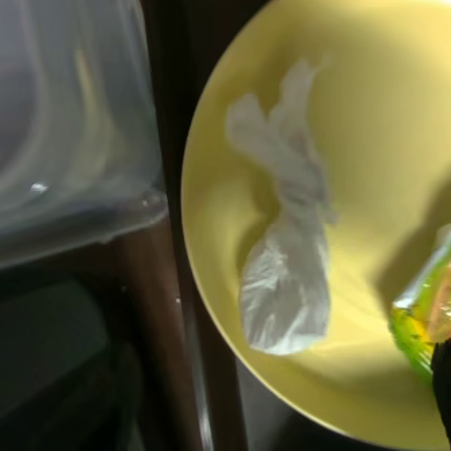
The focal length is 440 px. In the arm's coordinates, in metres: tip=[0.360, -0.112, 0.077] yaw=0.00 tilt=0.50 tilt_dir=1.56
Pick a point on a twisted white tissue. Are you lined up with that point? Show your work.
Twisted white tissue: pixel (283, 290)
Spot straight below the gripper: (277, 313)
Error right in the image: about 0.002 m
Error up in the image: about 0.008 m
Image right, in the arm's axes = (cos(yaw), sin(yaw)) = (cos(0.00), sin(0.00)) = (1.000, 0.000)
Image up, in the arm's axes = (-sin(yaw), cos(yaw)) = (0.000, 1.000)
Move = error right * image right + error up * image up = 0.002 * (1.000, 0.000) + 0.008 * (0.000, 1.000) = (0.002, 0.008) m
Target = tip + move = (0.360, -0.112) + (0.002, 0.008) = (0.362, -0.104) m
Distance to move = sqrt(0.002^2 + 0.008^2) = 0.008 m
Lined up (within 0.02 m)? 0.008 < 0.02, so yes
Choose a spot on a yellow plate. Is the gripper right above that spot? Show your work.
Yellow plate: pixel (443, 42)
Spot straight below the gripper: (277, 313)
Error right in the image: about 0.065 m
Error up in the image: about 0.104 m
Image right, in the arm's axes = (cos(yaw), sin(yaw)) = (cos(0.00), sin(0.00)) = (1.000, 0.000)
Image up, in the arm's axes = (-sin(yaw), cos(yaw)) = (0.000, 1.000)
Move = error right * image right + error up * image up = 0.065 * (1.000, 0.000) + 0.104 * (0.000, 1.000) = (0.065, 0.104) m
Target = tip + move = (0.360, -0.112) + (0.065, 0.104) = (0.425, -0.008) m
Distance to move = sqrt(0.065^2 + 0.104^2) = 0.123 m
Lined up (within 0.02 m)? 0.123 >= 0.02, so no
